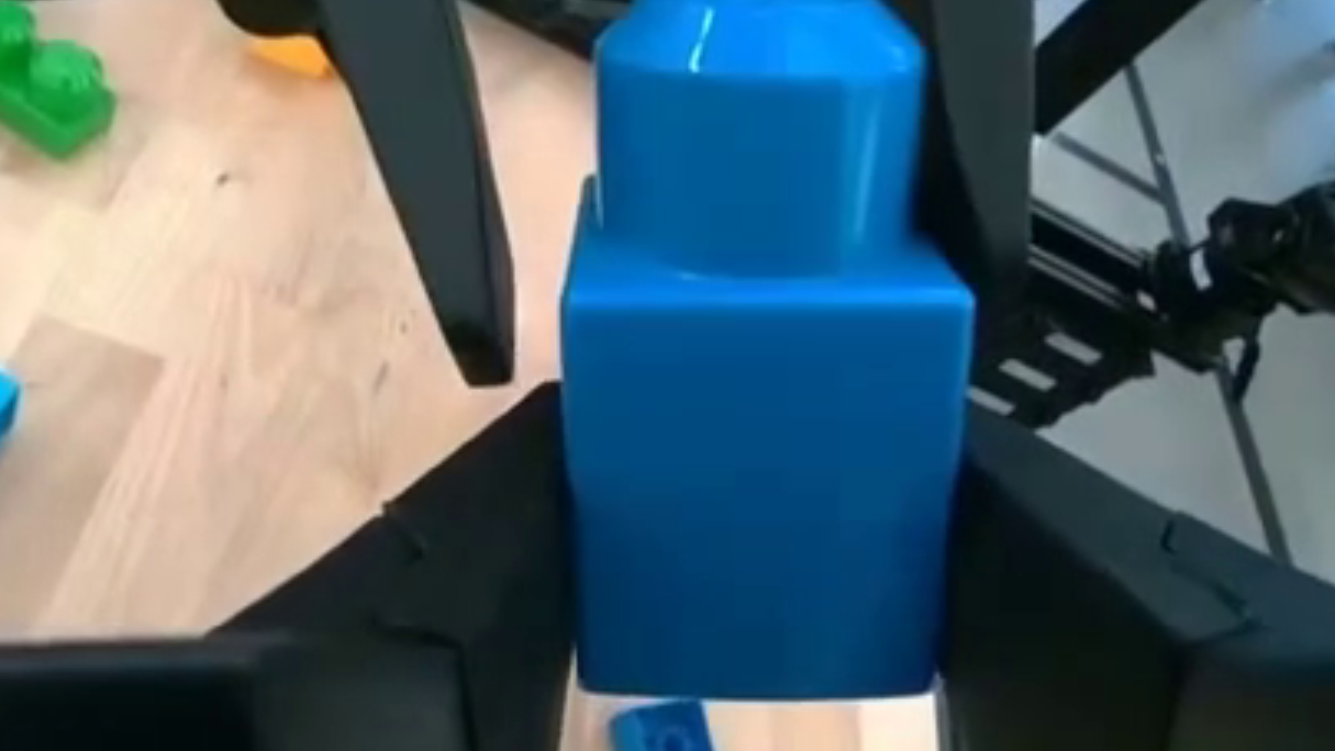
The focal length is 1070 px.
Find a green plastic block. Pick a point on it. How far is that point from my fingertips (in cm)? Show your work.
Where the fingertips would meet: pixel (737, 415), depth ≈ 11.0 cm
Green plastic block: pixel (31, 80), depth ≈ 41.6 cm
Forward = object depth - fingertip depth = 41.6 - 11.0 = 30.6 cm
Right of the fingertips ≈ -24.8 cm
Down from the fingertips ≈ -7.7 cm
Distance = sqrt(forward^2 + right^2 + down^2) = sqrt(30.6^2 + (-24.8)^2 + (-7.7)^2) = 40.1 cm
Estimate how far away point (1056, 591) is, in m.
0.071
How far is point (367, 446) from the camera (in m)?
0.428
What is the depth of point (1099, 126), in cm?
296.3
